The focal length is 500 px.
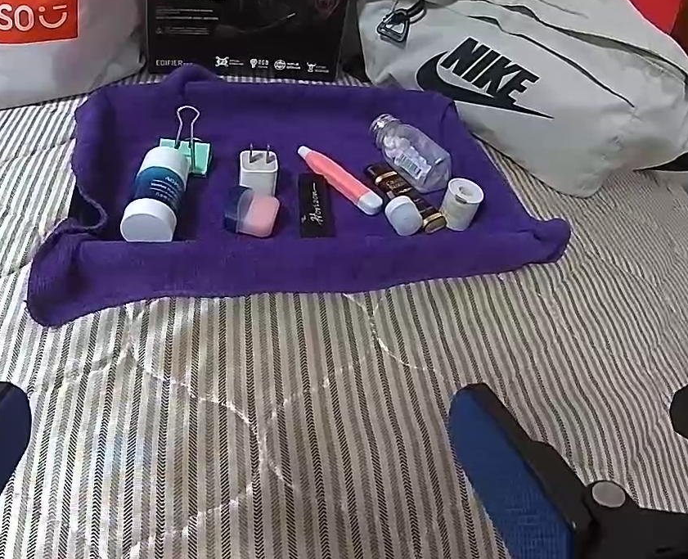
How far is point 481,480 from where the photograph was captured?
0.10m

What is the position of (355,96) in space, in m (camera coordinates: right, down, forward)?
(0.015, -0.172, 0.458)

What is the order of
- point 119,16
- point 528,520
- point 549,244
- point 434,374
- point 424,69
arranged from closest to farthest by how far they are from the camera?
point 528,520 → point 434,374 → point 549,244 → point 119,16 → point 424,69

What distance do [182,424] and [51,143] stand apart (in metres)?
0.30

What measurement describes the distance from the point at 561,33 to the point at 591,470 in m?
0.38

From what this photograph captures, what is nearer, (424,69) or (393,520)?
(393,520)

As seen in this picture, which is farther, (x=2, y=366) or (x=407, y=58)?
(x=407, y=58)

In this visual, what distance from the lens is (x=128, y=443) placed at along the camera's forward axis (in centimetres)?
23.5

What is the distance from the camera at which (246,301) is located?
0.31 meters

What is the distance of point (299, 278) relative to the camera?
1.042ft

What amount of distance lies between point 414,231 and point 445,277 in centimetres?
4.3

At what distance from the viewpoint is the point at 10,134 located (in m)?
0.38

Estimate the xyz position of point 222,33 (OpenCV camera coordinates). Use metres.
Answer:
(-0.118, -0.255, 0.465)

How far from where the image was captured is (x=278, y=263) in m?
0.31

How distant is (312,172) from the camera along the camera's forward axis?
40.7cm

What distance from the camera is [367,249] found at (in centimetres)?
31.7

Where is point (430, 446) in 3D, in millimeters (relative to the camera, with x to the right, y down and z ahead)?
(52, 94, 272)

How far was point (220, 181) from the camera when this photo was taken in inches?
14.87

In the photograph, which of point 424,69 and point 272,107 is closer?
point 272,107

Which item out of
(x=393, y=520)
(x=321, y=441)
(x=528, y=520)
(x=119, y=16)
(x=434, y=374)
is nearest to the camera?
(x=528, y=520)

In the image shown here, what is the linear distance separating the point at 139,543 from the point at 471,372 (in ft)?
0.71

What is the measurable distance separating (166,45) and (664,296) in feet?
1.83

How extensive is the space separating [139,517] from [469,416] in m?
0.18
